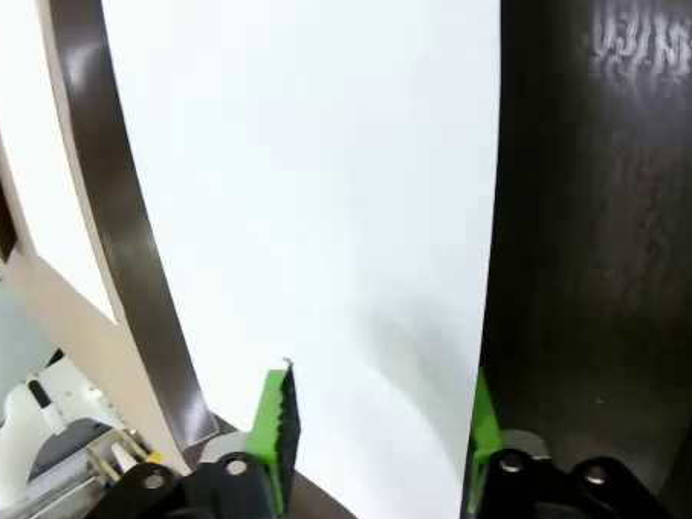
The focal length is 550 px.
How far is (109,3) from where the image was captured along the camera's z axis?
0.694ft

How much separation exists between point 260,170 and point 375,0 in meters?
0.070

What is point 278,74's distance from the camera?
149mm

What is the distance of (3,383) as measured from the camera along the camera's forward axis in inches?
154.98

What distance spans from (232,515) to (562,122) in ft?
0.336

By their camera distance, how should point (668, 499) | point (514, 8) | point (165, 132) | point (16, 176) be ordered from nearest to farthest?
1. point (514, 8)
2. point (668, 499)
3. point (165, 132)
4. point (16, 176)

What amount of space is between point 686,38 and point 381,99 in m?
0.072

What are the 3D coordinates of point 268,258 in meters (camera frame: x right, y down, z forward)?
(-0.027, 0.000, 0.192)

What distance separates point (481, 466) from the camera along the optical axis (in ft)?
0.346

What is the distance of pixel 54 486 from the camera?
348.6cm

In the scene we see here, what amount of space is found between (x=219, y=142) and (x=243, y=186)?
1.8 cm

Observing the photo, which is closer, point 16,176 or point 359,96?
point 359,96

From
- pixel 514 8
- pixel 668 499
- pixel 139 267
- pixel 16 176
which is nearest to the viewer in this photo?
pixel 514 8

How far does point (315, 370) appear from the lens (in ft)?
0.677

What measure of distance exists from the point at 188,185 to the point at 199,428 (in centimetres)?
18.6

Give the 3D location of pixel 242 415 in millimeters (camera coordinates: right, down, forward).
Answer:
(-59, 88, 299)

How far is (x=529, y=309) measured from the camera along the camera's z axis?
0.136m

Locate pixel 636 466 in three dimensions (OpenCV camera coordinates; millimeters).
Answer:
(79, 58, 131)

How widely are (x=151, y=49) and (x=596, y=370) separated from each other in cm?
19.1

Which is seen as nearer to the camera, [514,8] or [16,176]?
[514,8]

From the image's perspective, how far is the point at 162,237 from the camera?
10.48 inches

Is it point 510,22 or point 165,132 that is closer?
point 510,22

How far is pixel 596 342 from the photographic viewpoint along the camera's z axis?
126 millimetres
